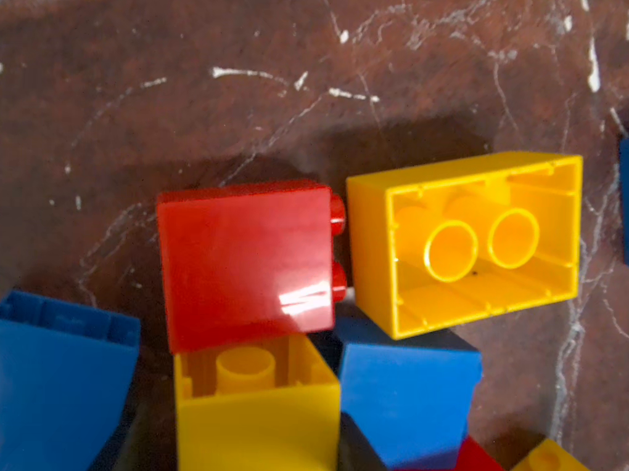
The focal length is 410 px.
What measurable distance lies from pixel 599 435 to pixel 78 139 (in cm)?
18.7

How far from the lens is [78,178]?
0.288 feet

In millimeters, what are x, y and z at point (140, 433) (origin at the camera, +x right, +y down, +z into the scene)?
(-38, 40, 88)

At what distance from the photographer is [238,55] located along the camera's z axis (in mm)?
95

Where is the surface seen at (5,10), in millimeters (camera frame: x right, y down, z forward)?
(-65, -45, 75)

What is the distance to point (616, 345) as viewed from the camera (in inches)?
6.29

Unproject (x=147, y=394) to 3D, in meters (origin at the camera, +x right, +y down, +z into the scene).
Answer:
(-0.044, 0.039, 0.107)

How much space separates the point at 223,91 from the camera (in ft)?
0.313

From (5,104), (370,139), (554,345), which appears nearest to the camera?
(5,104)

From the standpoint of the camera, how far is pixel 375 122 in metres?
0.111

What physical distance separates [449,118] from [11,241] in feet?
0.376

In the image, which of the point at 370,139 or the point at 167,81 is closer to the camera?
the point at 167,81

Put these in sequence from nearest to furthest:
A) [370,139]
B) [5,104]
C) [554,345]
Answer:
[5,104] → [370,139] → [554,345]

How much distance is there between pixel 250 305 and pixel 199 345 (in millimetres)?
14

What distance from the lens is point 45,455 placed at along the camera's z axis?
8.5 centimetres

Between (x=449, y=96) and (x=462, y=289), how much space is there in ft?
0.155

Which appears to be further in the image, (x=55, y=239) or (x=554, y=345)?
(x=554, y=345)

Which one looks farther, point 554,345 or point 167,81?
point 554,345

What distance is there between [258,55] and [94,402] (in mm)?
83

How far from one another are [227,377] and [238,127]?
0.053 meters

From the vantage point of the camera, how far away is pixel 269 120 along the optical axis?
0.332 ft

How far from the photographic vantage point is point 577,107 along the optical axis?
0.133 meters

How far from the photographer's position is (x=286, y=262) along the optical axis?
95mm
